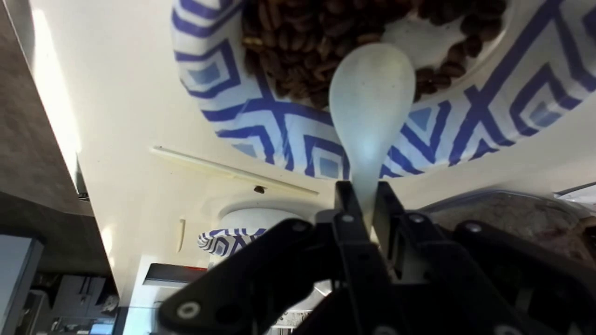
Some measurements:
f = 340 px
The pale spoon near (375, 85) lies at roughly 146 mm from the camera.
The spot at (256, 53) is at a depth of 151 mm.
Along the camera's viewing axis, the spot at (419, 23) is 142 mm out.
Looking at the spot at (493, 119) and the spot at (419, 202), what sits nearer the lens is the spot at (493, 119).
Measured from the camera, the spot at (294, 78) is 162 mm away.
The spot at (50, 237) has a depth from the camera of 4615 mm.
